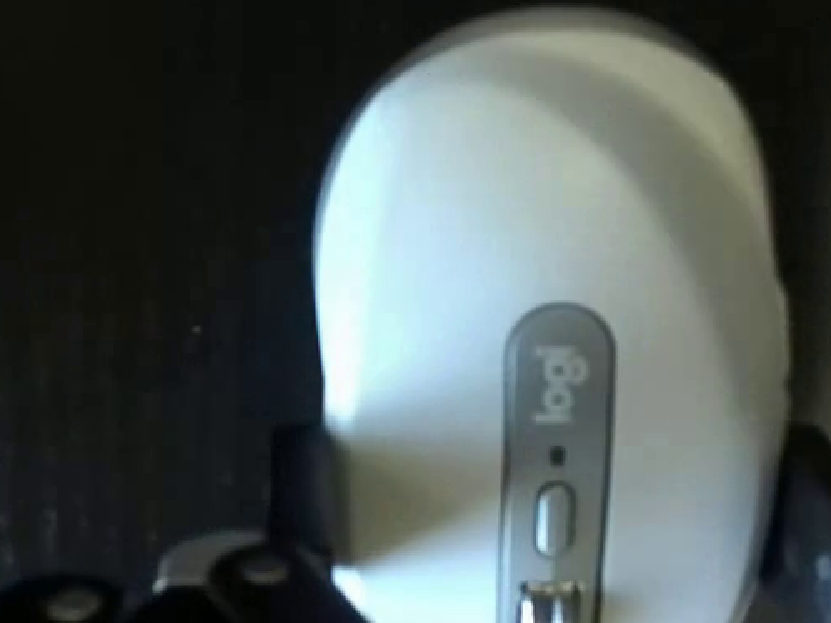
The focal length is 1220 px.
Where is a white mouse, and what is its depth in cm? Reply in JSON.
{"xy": [548, 285], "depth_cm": 15.6}
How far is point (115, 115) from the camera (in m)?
0.218
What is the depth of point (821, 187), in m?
0.219
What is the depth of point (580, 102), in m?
0.155
